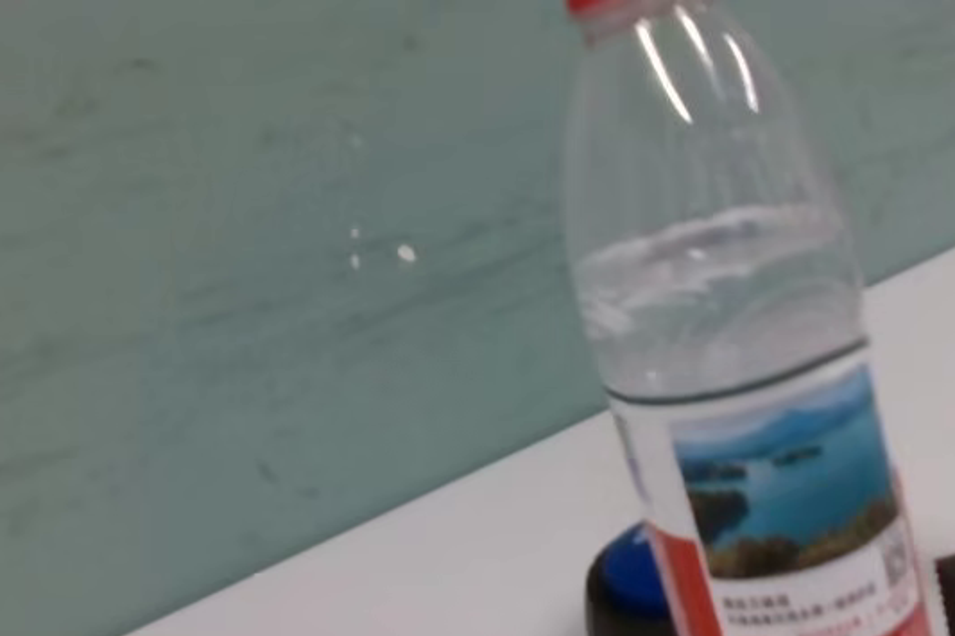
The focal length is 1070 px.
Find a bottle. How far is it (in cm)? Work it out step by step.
Pixel: (717, 276)
Endpoints: (608, 390), (863, 329)
Size in the image = √((863 − 608)² + (390 − 329)²) = 262 px
Actual size ≈ 5.6 cm
Distance = focal length × actual size ÷ size in the image = 1070 × 5.6 ÷ 262 = 22.9 cm
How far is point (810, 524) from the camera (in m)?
0.239
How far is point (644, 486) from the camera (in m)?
0.256
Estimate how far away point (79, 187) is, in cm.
47.3
